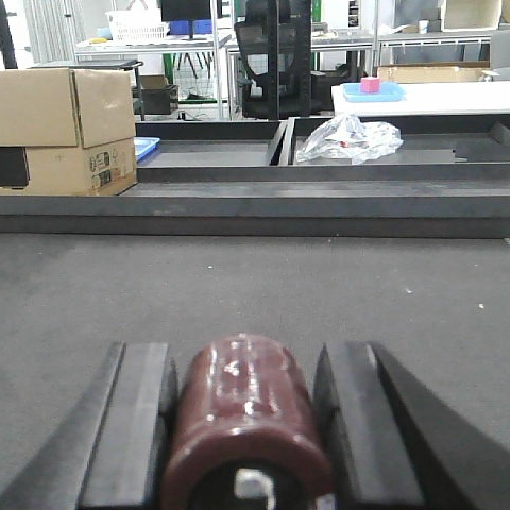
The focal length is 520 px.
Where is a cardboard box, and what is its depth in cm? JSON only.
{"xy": [36, 132], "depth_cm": 90.5}
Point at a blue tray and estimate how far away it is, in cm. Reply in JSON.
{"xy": [390, 90], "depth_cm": 194.3}
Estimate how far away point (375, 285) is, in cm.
75.3
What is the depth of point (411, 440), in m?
0.081
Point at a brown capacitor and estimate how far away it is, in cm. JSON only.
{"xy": [243, 411], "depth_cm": 8.8}
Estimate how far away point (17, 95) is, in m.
0.886
